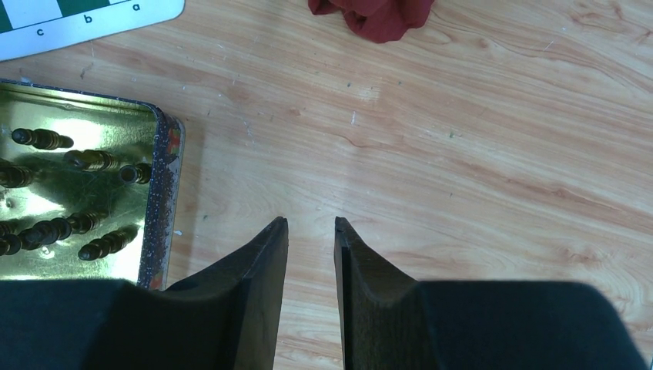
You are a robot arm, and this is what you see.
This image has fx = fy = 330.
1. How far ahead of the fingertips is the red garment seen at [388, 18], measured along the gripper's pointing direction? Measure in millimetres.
Moving straight along its axis, the tool tip reaches the level of the red garment seen at [388, 18] after 193 millimetres.
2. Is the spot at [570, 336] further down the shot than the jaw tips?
Yes.
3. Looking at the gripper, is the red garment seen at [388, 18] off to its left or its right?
To bring the tool in line with the red garment seen at [388, 18], nudge it right.
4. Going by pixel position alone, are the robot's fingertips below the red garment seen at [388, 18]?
Yes.
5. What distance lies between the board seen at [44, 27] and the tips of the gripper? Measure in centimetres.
Right now, the board seen at [44, 27] is 27.7 centimetres from the gripper tips.
